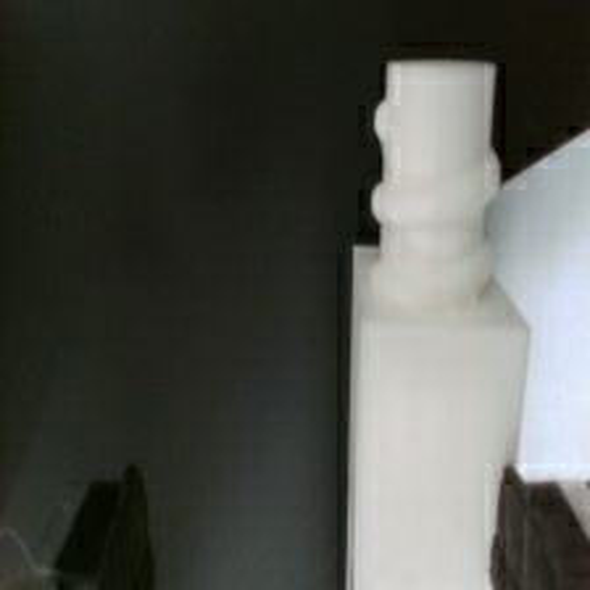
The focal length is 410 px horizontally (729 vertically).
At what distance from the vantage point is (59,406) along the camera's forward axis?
0.123m

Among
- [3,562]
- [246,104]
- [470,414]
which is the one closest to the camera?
[470,414]

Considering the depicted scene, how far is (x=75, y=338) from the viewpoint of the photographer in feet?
0.390

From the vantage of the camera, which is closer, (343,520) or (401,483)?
(401,483)

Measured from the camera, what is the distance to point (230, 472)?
12.2cm

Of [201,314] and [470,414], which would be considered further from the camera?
[201,314]

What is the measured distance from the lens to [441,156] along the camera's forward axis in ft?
0.264

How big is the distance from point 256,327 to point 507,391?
0.202ft

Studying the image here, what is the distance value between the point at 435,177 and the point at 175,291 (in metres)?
0.070

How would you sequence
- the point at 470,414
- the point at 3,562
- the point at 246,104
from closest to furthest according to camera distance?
1. the point at 470,414
2. the point at 246,104
3. the point at 3,562

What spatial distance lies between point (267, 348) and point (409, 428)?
4.5 cm

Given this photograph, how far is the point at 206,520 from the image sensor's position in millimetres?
125

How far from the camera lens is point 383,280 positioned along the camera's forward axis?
0.079 m

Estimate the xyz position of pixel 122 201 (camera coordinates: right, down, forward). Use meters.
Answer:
(-0.047, -0.013, 0.111)

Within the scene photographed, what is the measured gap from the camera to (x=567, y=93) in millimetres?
99

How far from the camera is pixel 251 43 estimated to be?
0.337 ft

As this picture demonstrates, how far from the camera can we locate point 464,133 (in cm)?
8.0

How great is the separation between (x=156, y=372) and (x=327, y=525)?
0.055m

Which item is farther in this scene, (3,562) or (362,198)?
(3,562)

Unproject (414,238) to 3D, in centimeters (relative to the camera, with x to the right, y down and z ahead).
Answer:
(2.3, -0.6, 8.4)

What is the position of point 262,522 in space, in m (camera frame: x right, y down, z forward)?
(-0.011, 0.039, 0.123)

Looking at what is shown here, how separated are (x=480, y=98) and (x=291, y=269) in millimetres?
51
